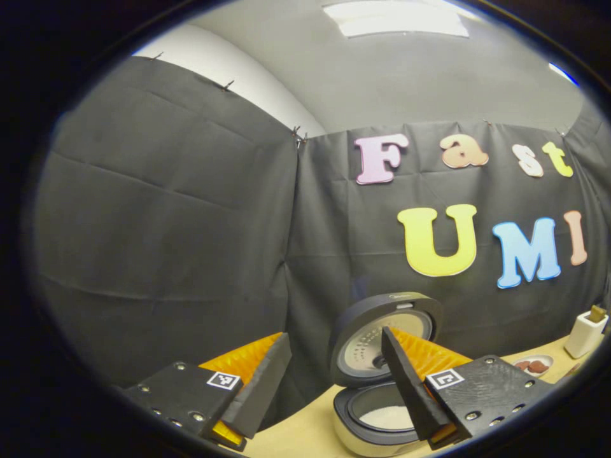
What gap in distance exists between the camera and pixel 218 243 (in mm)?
750

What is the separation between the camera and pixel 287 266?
41.46 inches

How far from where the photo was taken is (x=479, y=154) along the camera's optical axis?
2.273ft

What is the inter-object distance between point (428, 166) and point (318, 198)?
2.057 feet

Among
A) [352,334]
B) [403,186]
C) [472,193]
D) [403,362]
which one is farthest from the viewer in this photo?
[403,186]

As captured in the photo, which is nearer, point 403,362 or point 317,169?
point 403,362

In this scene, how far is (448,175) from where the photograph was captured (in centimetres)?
77.0

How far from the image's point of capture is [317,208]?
1.100 metres

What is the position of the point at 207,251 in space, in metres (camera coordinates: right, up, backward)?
(-0.372, -0.094, -0.702)

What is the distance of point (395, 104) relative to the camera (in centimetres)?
222.2

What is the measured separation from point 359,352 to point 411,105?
10.603 ft

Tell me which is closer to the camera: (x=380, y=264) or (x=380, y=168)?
(x=380, y=264)

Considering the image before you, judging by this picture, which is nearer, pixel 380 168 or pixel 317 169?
pixel 380 168

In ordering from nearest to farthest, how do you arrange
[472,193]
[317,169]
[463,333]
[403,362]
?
1. [403,362]
2. [463,333]
3. [472,193]
4. [317,169]

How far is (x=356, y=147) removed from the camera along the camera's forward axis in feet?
3.676

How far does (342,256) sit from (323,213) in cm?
29.2

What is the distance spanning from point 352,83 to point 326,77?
37.0cm

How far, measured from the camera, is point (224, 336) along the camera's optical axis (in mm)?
650

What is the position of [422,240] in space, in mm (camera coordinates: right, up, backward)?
(491, -57, -750)

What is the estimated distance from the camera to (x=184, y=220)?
2.087 feet

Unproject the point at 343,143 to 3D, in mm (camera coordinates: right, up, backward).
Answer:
(226, 624, -1178)

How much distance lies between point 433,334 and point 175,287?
2.483 ft

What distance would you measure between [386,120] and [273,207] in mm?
2816
